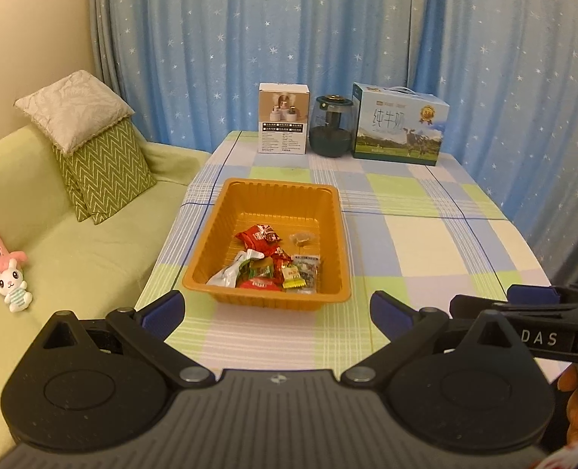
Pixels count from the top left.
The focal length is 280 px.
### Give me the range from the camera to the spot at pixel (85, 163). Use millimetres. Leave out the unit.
910

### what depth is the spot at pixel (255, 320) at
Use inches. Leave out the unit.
15.0

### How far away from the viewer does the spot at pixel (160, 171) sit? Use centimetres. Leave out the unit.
125.9

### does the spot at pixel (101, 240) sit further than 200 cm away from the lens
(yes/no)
No.

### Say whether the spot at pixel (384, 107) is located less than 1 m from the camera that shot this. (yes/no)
Yes.

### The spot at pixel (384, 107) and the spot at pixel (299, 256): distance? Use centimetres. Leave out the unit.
51.0

